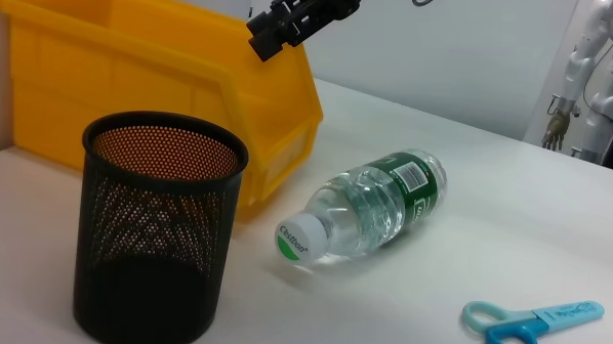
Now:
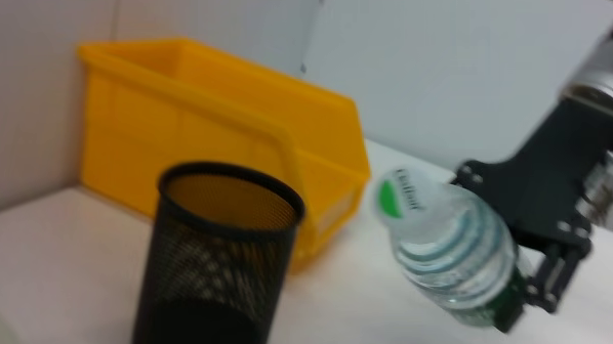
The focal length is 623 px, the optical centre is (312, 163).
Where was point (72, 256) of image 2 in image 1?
[8, 221]
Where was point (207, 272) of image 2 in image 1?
[145, 229]
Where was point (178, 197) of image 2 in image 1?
[106, 152]
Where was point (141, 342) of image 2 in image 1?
[85, 305]
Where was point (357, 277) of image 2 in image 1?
hidden
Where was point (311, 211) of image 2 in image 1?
[258, 156]
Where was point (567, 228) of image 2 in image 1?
moved
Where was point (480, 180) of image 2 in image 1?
moved
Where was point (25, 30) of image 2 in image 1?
out of view
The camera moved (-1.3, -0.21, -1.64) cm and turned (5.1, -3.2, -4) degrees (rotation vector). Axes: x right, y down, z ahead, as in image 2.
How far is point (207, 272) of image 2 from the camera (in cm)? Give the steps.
Match in image 1: (145, 229)
Lens distortion: small
Corrected for the turn = (145, 229) rotated by (-5.1, 3.2, 4) degrees = (174, 274)
Disparity in x = 174 - 207 = -33 px
Pixels from centre = 174 - 312 = -138 px
Depth = (focal length * move right - pixels from centre * move ahead) / disparity = (623 * (-1.3) - (-138) * (-1.64)) / (-33) = (-809.9 - 226.32) / (-33) = -1036.22 / (-33) = 31.4 cm
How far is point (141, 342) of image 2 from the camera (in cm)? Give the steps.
Match in image 1: (85, 305)
Lens distortion: small
Corrected for the turn = (85, 305) rotated by (-5.1, 3.2, 4) degrees = (108, 346)
Disparity in x = 108 - 141 = -33 px
Pixels from centre = 108 - 312 = -204 px
Depth = (focal length * move right - pixels from centre * move ahead) / disparity = (623 * (-1.3) - (-204) * (-1.64)) / (-33) = (-809.9 - 334.56) / (-33) = -1144.46 / (-33) = 34.7 cm
